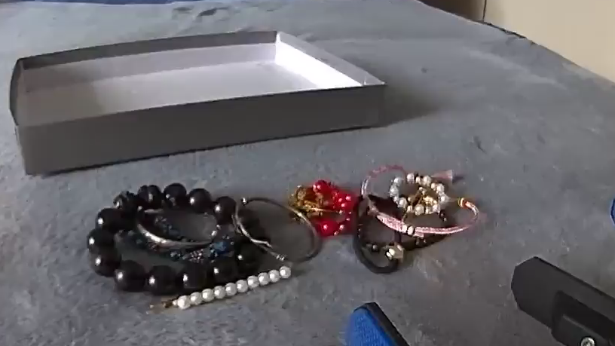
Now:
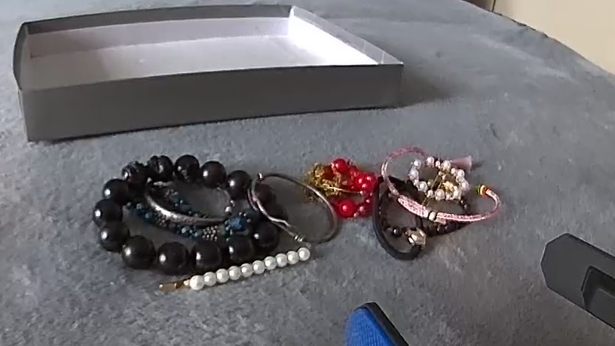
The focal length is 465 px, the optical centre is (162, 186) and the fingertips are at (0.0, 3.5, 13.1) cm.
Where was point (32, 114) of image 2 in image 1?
[29, 149]
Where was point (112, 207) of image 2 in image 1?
[105, 235]
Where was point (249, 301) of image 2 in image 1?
[233, 317]
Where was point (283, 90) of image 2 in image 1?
[269, 116]
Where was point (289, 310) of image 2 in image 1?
[270, 324]
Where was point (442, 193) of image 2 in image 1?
[422, 208]
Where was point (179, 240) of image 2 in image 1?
[168, 263]
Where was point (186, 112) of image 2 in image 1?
[176, 141]
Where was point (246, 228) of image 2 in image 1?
[229, 250]
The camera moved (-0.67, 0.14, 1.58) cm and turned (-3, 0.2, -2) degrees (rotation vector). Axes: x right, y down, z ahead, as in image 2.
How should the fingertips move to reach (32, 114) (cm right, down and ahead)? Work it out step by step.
Same point in image 1: (29, 149)
Lens distortion: small
With the camera's turn undone = (29, 149) rotated by (3, -0.2, 2) degrees = (28, 120)
Shift in y = 120 − 114 = 6 px, too small to triangulate
Depth ≈ 27.3 cm
Right of the camera ≈ -7.9 cm
Down from the camera ≈ -4.3 cm
Offset = (right, down, depth) − fingertips = (-7.9, -4.3, 27.3) − (0.0, 3.5, 13.1) = (-7.9, -7.8, 14.2) cm
Would the fingertips close on that exact spot? no
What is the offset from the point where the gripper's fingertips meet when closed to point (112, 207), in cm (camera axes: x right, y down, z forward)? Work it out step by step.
Same point in image 1: (105, 235)
Lens distortion: small
With the camera's turn undone = (105, 235) rotated by (3, -0.2, 2) degrees = (102, 208)
Shift in x = 102 − 112 = -10 px
Pixels from centre = 102 − 162 = -60 px
Depth = (focal length × move right − pixels from centre × move ahead) ÷ shift = (465 × (-0.67) − (-60) × 1.58) ÷ (-10) = (-311.55 − (-94.8)) ÷ (-10) = -216.75 ÷ (-10) = 21.7 cm
Right of the camera = (x − centre x) × depth ÷ focal length = (112 − 162) × 21.7 ÷ 465 = -2.3 cm
Down from the camera = (y − centre y) × depth ÷ focal length = (207 − 186) × 21.7 ÷ 465 = 1.0 cm
Offset = (right, down, depth) − fingertips = (-2.3, 1.0, 21.7) − (0.0, 3.5, 13.1) = (-2.3, -2.5, 8.6) cm
Would the fingertips close on that exact spot? no
